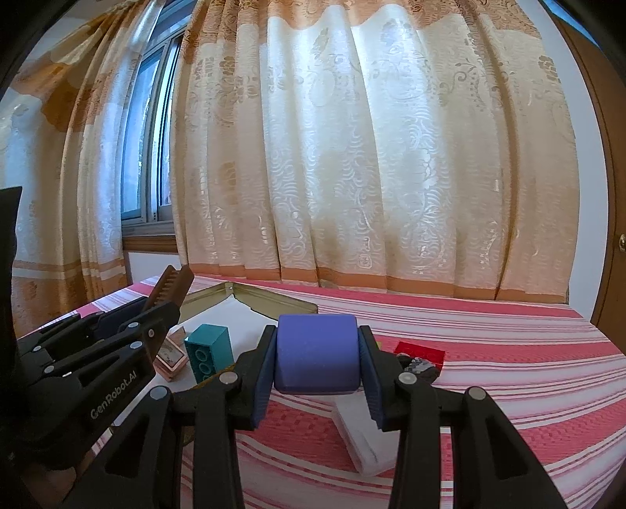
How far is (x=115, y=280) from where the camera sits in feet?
2.44

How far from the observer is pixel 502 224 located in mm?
383

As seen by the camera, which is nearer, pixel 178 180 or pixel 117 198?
pixel 178 180

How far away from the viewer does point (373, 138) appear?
1.362 feet

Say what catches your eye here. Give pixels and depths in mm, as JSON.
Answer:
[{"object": "teal brick", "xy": [209, 352], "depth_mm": 197}, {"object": "white box", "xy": [364, 439], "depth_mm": 148}, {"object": "purple block", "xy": [316, 352], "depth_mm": 103}]

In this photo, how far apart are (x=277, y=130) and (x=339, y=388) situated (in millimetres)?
500

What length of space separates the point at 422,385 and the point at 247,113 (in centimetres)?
58.5

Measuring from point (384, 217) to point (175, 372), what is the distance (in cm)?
45.0

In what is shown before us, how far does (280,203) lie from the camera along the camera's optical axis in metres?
0.49

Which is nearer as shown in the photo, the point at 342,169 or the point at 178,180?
the point at 342,169

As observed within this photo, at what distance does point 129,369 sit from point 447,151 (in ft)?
1.73

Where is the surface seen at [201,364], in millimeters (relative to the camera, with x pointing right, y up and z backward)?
(-110, -90, -199)

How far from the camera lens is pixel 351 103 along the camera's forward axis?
396 mm

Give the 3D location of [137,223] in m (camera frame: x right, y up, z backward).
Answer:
(-0.777, 0.201, -0.819)

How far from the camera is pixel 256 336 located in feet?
1.08

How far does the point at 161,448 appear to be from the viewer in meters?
0.04

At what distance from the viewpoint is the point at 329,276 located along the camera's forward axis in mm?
545
